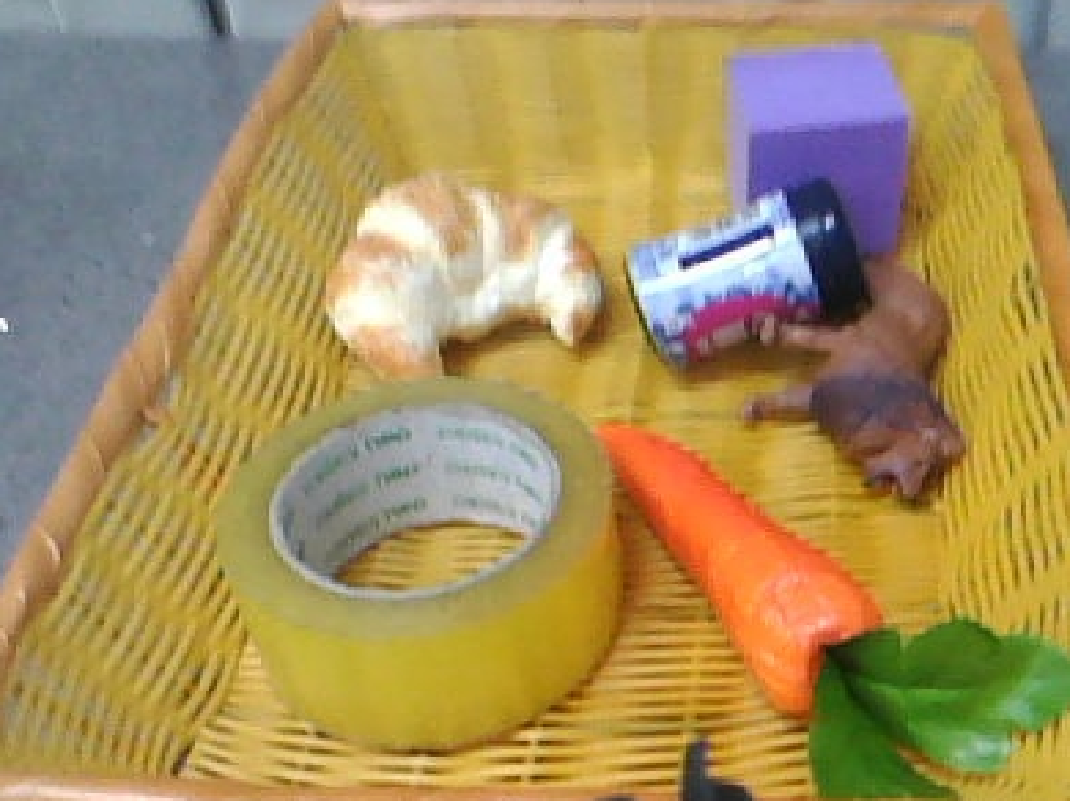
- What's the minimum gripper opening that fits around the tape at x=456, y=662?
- 10.4 centimeters.
